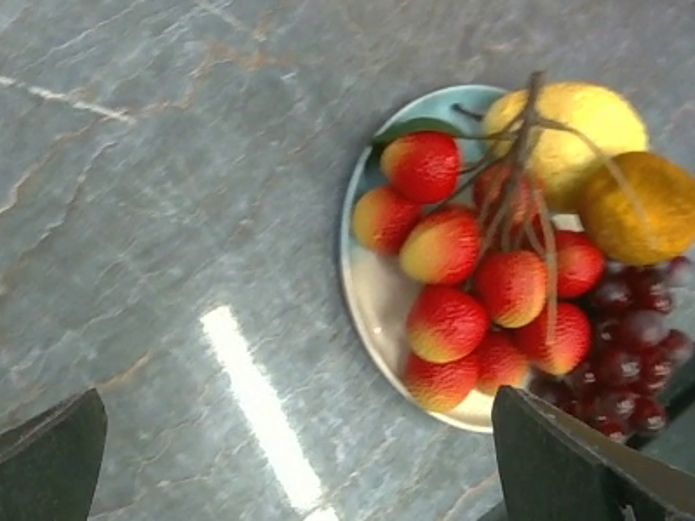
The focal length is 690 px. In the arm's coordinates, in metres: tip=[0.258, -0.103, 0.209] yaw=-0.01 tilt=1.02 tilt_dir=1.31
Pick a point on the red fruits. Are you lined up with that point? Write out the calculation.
Red fruits: pixel (486, 281)
Spot straight below the gripper: (145, 393)
Error right in the image ≈ 0.156 m
Error up in the image ≈ 0.055 m
Image right, in the arm's axes = (cos(yaw), sin(yaw)) = (cos(-0.01), sin(-0.01)) = (1.000, -0.010)
Image up, in the arm's axes = (-sin(yaw), cos(yaw)) = (0.010, 1.000)
Move = error right · image right + error up · image up = 0.156 · (1.000, -0.010) + 0.055 · (0.010, 1.000) = (0.157, 0.053) m
Target = tip + move = (0.258, -0.103) + (0.157, 0.053) = (0.415, -0.050) m
Distance to move = √(0.157² + 0.053²) = 0.166 m
Lined up (within 0.02 m)? 0.166 ≥ 0.02, so no
